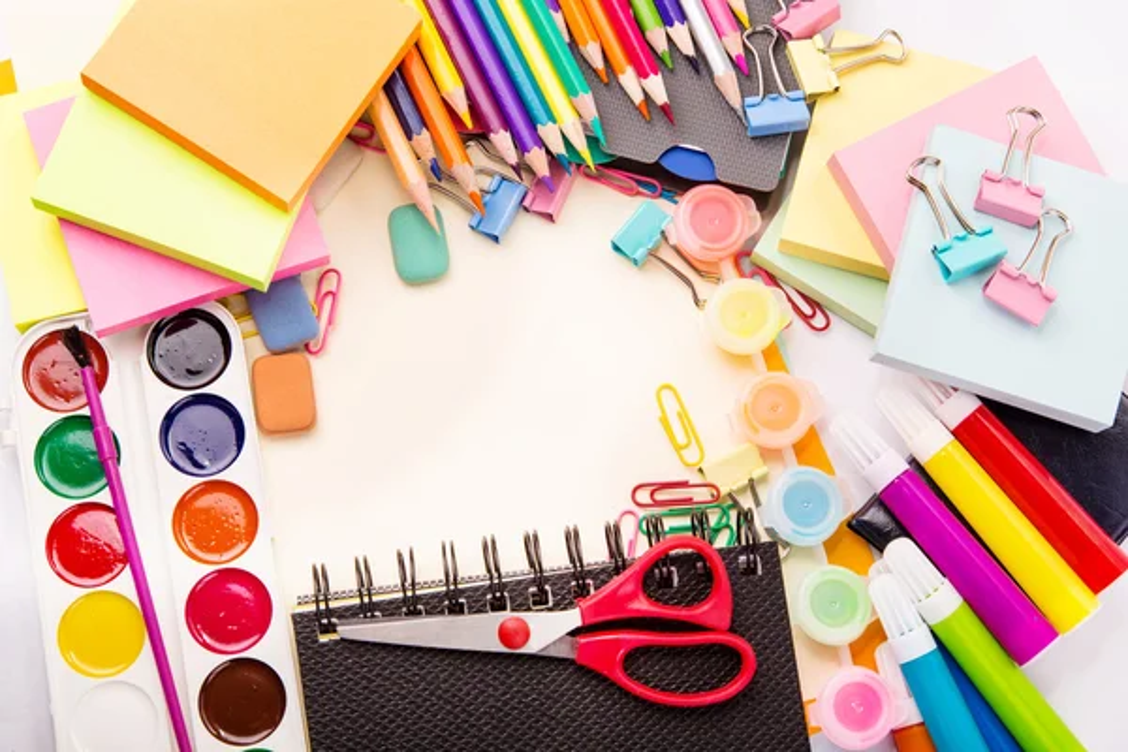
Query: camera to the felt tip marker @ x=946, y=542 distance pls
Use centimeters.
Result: roughly 61.9 centimeters
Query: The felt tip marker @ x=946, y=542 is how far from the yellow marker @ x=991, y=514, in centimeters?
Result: roughly 1.7 centimeters
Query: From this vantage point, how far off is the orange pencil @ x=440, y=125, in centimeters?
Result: roughly 62.4 centimeters
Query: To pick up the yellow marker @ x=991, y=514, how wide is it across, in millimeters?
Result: roughly 15 millimeters
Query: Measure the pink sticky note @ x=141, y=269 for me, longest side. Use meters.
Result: roughly 0.083 meters
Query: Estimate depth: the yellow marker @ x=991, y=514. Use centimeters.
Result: roughly 61.7 centimeters
